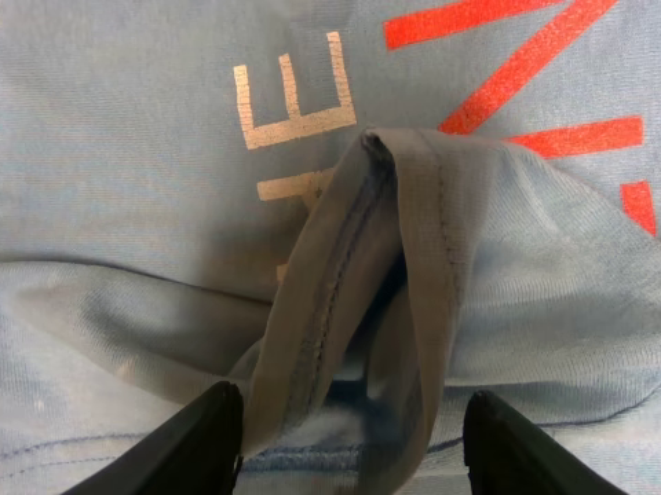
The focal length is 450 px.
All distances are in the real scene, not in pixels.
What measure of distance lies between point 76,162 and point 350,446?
0.11m

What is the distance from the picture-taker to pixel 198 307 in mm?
129

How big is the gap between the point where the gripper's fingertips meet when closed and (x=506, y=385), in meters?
0.04

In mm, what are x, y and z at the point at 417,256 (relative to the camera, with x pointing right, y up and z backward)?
(17, -2, -87)

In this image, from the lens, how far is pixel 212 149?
0.13m

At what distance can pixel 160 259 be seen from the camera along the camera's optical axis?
136mm

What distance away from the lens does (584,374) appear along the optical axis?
10.5 centimetres

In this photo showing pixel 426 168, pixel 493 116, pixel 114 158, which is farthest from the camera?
pixel 114 158

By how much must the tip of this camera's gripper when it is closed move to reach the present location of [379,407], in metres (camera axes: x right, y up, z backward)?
(0.007, -0.004, -0.011)

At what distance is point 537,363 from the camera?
10.8cm

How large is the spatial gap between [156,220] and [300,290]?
61 millimetres

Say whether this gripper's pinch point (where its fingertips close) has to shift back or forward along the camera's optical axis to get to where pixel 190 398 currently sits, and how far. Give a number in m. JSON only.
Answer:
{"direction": "forward", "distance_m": 0.029}

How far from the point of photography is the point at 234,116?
4.86 inches

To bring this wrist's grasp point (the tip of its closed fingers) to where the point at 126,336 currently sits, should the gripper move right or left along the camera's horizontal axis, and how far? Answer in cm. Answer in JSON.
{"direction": "left", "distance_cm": 6.1}

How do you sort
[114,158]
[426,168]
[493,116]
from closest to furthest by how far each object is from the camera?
[426,168], [493,116], [114,158]

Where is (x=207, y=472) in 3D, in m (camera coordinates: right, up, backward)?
(-0.021, -0.039, -0.079)

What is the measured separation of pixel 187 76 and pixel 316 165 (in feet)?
0.14

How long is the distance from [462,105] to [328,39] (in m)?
0.04

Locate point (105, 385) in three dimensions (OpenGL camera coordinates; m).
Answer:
(-0.062, -0.038, -0.126)

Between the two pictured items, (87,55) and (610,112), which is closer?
(610,112)

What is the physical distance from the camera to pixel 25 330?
0.12m

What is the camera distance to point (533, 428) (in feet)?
0.23

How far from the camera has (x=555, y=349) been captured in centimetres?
10.7

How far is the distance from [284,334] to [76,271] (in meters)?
0.07

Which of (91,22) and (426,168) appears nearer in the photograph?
(426,168)

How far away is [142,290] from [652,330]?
13.4 cm
